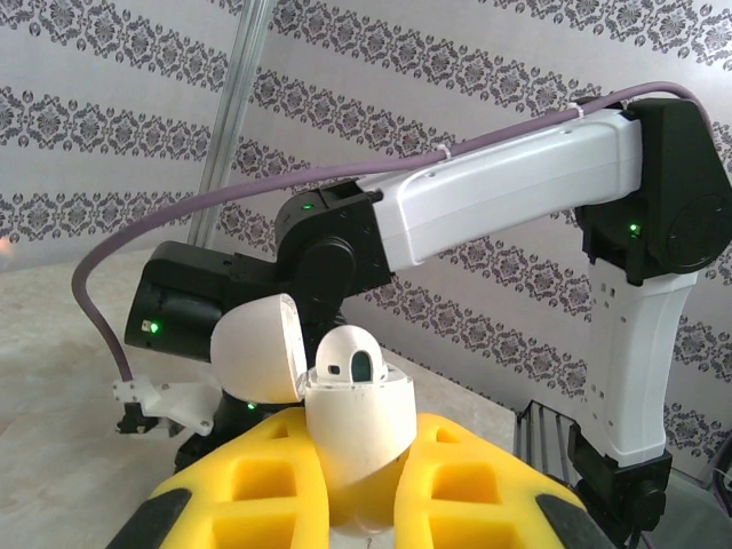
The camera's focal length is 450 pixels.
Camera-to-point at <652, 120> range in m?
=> 0.273
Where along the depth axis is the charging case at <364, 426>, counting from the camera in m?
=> 0.075
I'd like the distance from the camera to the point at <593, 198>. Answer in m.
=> 0.298
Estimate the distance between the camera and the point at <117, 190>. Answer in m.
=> 0.731
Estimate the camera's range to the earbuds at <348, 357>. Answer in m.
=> 0.081
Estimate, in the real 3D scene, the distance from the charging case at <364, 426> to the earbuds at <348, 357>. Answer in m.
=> 0.013
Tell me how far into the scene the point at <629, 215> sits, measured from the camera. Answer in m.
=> 0.316
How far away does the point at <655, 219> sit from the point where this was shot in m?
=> 0.293
